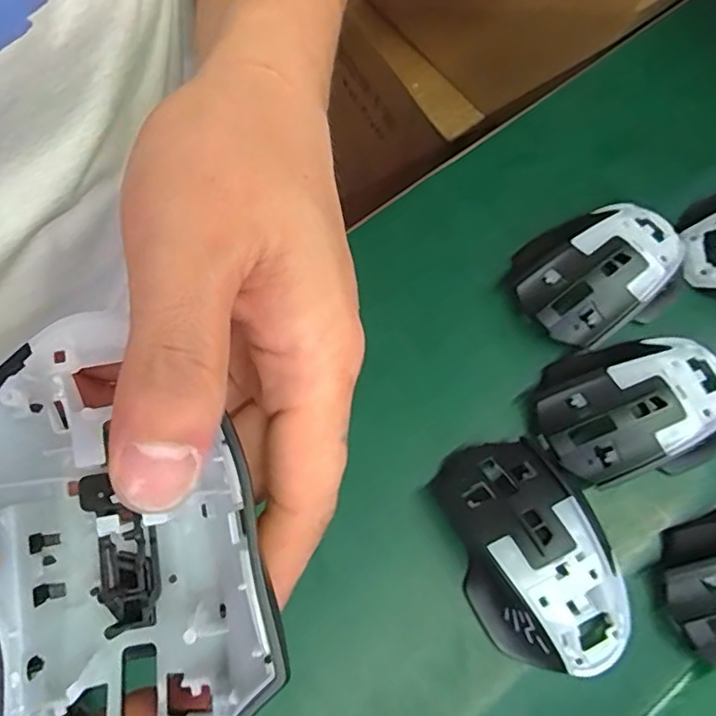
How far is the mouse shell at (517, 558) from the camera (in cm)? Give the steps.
Edges: (484, 443), (587, 677)
Actual size ≈ 13.0 cm
Size in the image = sqrt((587 - 484)^2 + (677 - 443)^2) = 256 px
Focal length ≈ 590 px
Depth = focal length * actual size / size in the image = 590 * 13.0 / 256 = 30.0 cm
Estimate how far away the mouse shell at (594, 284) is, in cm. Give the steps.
Edges: (531, 318), (663, 216)
Actual size ≈ 9.9 cm
Size in the image = sqrt((663 - 531)^2 + (318 - 216)^2) = 167 px
Depth = focal length * actual size / size in the image = 590 * 9.9 / 167 = 35.0 cm
